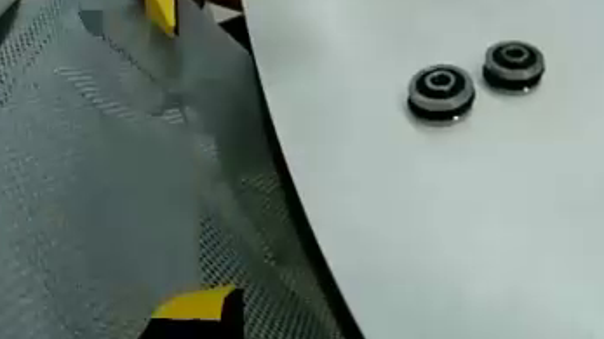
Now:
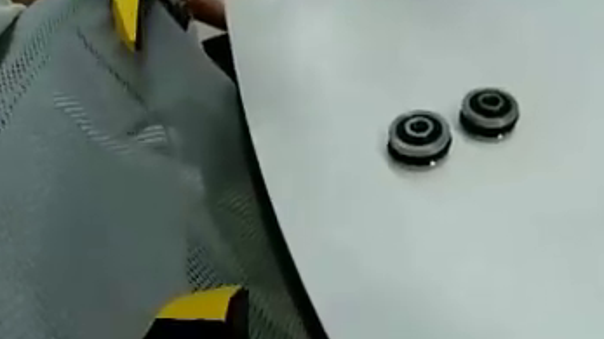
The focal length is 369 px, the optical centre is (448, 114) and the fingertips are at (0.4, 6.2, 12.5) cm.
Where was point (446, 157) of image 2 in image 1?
[469, 111]
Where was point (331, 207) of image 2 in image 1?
[350, 168]
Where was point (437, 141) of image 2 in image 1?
[460, 95]
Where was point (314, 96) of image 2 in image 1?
[330, 59]
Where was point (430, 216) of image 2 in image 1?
[451, 173]
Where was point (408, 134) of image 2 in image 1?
[429, 88]
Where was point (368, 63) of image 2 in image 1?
[385, 25]
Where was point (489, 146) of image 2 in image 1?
[514, 100]
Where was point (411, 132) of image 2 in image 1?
[432, 86]
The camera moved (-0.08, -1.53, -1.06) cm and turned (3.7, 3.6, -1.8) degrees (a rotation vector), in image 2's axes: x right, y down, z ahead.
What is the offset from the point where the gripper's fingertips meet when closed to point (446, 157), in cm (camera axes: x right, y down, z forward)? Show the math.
Match in image 1: (469, 111)
Lens distortion: small
With the camera's turn undone = (469, 111) rotated by (-3.7, -3.6, 1.8) degrees = (446, 135)
Parallax in y = 135 - 157 = -22 px
Pixels from centre = 135 - 114 = 21 px
Depth = (focal length · move down - pixels from centre · move ahead) / parallax = (369 · (-1.53) - 21 · (-1.06)) / (-22) = (-564.57 - (-22.26)) / (-22) = -542.31 / (-22) = 24.7 cm
Right of the camera = (x - centre x) · depth / focal length = (446 - 448) · 24.7 / 369 = -0.1 cm
Down from the camera = (y - centre y) · depth / focal length = (157 - 114) · 24.7 / 369 = 2.9 cm
Offset = (right, down, depth) - fingertips = (-0.1, 2.9, 24.7) - (0.4, 6.2, 12.5) = (-0.5, -3.3, 12.2) cm
Would closing now pinch that exact spot? no
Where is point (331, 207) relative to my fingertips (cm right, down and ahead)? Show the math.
Match in image 1: (350, 168)
Lens distortion: too large to triangulate
Estimated depth ≈ 22.0 cm
Right of the camera ≈ -7.4 cm
Down from the camera ≈ 5.9 cm
Offset = (right, down, depth) - fingertips = (-7.4, 5.9, 22.0) - (0.4, 6.2, 12.5) = (-7.8, -0.3, 9.5) cm
Would closing now pinch that exact spot? no
